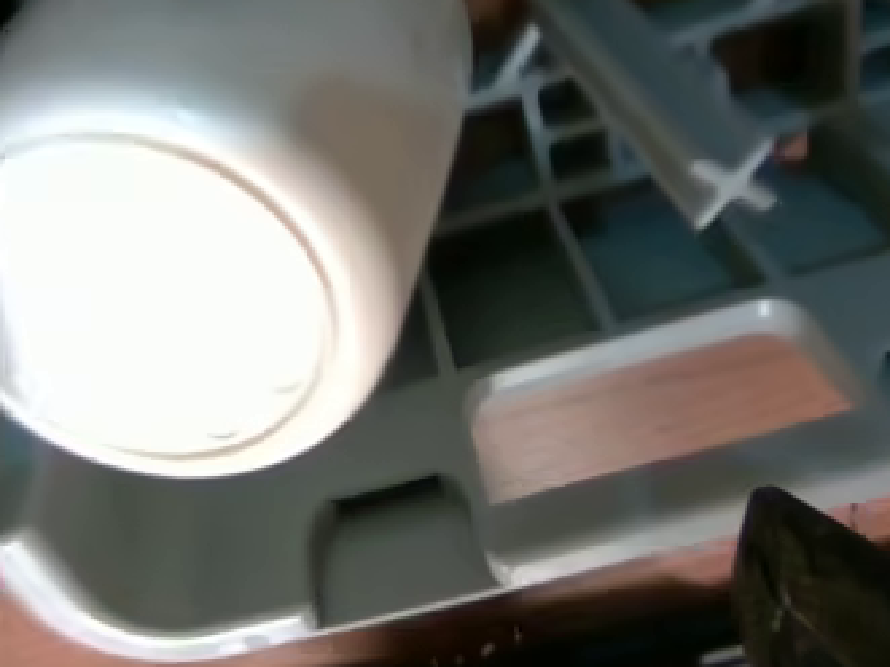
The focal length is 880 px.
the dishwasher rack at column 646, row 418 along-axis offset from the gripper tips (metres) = 0.143
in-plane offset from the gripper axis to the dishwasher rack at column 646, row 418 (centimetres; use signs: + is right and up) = (+9.0, -8.1)
